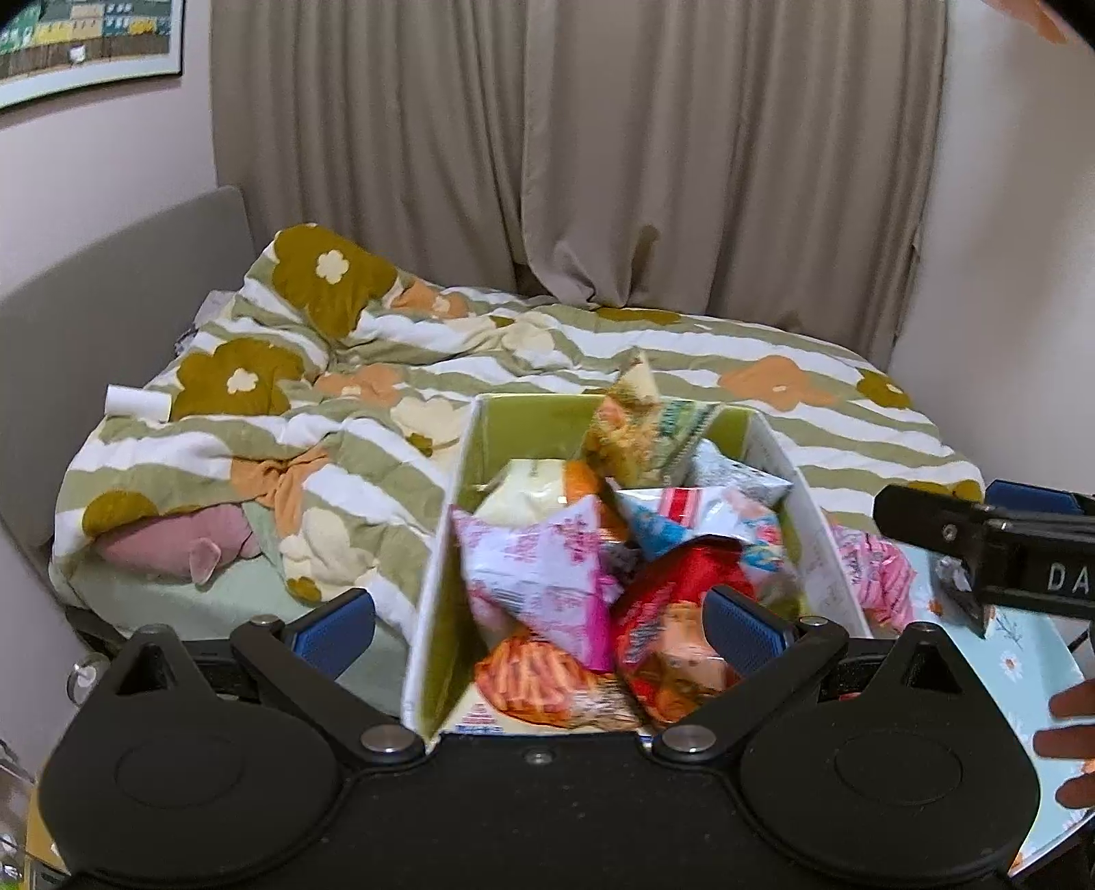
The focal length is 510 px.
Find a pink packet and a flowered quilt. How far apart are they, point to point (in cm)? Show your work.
Pink packet: at (538, 573), depth ≈ 24.4 cm
Flowered quilt: at (321, 400), depth ≈ 85.1 cm
Offset across the image ≈ 43.2 cm
Depth offset = 85.1 - 24.4 = 60.7 cm
Distance = √(offset across the image² + depth offset²) = √(43.2² + 60.7²) = 74.5 cm
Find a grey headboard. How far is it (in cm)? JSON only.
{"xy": [180, 255], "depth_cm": 92.2}
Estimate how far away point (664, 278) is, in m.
1.306
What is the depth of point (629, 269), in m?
1.274
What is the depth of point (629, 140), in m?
1.060
